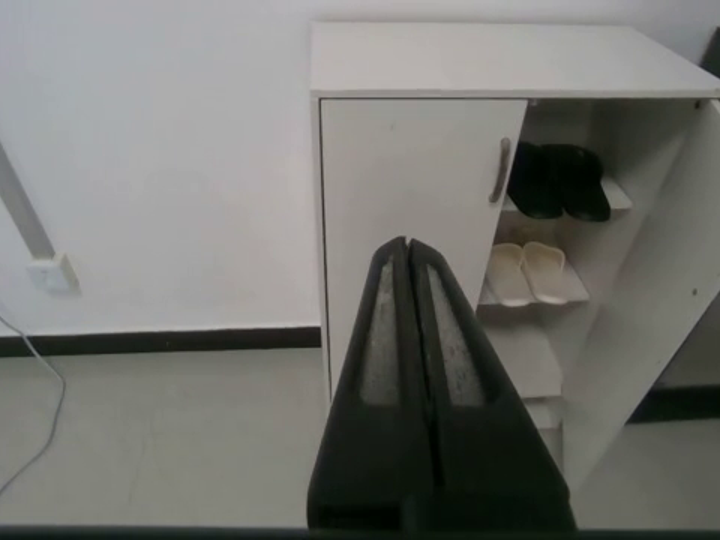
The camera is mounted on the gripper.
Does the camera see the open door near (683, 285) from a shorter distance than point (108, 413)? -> yes
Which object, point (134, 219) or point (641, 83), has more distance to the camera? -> point (134, 219)
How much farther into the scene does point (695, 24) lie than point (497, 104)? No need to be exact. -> 221mm
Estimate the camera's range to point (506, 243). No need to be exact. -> 891mm
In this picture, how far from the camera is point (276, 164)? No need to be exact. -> 869mm
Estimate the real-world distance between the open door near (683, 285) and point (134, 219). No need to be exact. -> 904mm
